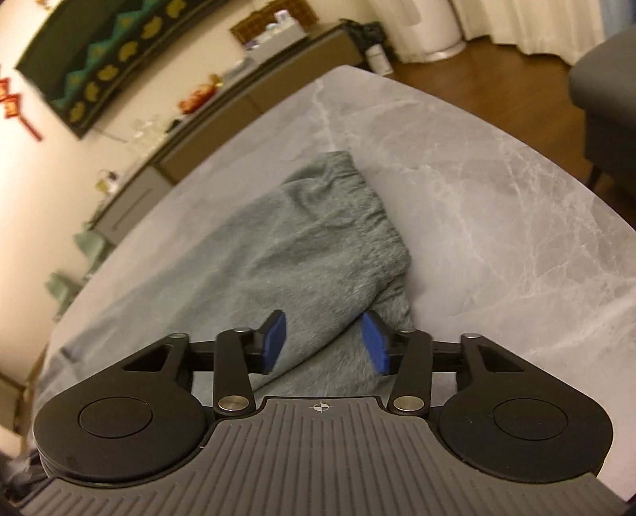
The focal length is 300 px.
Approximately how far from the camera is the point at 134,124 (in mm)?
1231

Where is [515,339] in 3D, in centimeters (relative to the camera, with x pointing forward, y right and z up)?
(12.6, 10.0, -4.4)

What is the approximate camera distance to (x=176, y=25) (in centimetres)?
94.3

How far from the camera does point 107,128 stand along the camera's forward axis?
1.222 metres

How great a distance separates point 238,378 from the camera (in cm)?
6.7

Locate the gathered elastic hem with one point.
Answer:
(374,206)

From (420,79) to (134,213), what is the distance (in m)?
1.536

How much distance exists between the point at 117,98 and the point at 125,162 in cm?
40.0

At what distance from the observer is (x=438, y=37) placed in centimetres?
104.2

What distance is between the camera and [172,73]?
3.858 ft

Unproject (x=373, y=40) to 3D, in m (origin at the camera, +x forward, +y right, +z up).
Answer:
(1.181, 0.248, 1.076)

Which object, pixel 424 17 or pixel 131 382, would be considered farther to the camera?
pixel 424 17

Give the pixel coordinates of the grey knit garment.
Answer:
(302,253)

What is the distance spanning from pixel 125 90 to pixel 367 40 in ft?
4.202

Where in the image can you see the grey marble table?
(497, 206)

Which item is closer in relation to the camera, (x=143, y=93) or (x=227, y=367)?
(x=227, y=367)

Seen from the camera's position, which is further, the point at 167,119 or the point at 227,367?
the point at 167,119

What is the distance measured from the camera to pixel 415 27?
102.7 cm

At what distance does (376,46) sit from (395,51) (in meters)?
0.154

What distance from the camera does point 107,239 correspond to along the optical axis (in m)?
1.313

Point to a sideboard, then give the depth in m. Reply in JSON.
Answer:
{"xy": [223, 114], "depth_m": 1.094}
